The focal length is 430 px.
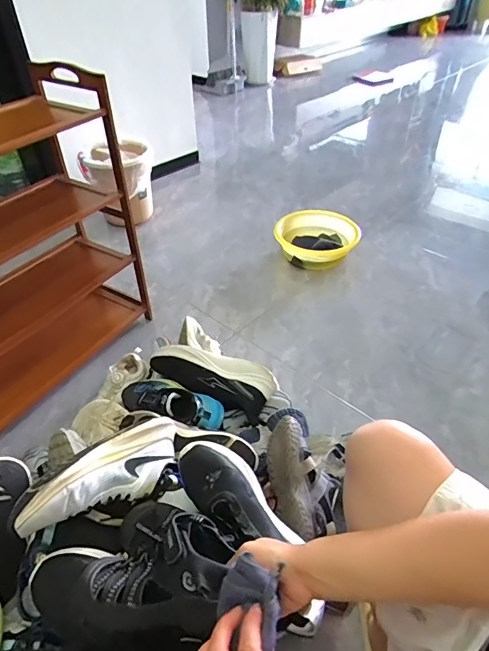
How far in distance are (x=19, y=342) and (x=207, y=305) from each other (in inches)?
20.67

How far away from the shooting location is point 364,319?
1.288 meters

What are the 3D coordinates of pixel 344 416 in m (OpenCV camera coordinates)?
(0.240, 0.220, 1.026)

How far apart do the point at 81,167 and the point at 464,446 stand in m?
1.471

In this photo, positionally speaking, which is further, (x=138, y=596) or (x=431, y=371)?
(x=431, y=371)

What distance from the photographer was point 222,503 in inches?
25.22

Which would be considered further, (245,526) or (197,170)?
(197,170)

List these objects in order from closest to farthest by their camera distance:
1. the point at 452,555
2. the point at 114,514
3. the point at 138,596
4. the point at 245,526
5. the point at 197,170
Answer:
the point at 452,555
the point at 138,596
the point at 245,526
the point at 114,514
the point at 197,170

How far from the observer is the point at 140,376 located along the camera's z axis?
40.77 inches

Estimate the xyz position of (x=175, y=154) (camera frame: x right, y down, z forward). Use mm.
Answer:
(-329, -811, 2049)

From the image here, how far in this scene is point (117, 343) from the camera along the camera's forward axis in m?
1.192

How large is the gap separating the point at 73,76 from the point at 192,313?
656 millimetres

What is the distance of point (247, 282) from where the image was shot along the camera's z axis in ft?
4.669

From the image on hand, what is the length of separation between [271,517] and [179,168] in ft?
6.001

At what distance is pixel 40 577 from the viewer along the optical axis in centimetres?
59.8

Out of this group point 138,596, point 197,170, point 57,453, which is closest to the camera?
point 138,596

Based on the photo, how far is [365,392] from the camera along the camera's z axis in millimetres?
1070

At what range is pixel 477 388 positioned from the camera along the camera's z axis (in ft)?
3.563

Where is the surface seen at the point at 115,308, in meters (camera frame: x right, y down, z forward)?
(-0.371, -0.050, 1.238)

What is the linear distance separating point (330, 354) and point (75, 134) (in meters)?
1.134

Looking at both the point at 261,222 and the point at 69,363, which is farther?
the point at 261,222

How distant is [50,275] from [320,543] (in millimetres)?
964

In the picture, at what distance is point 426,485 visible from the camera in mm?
470
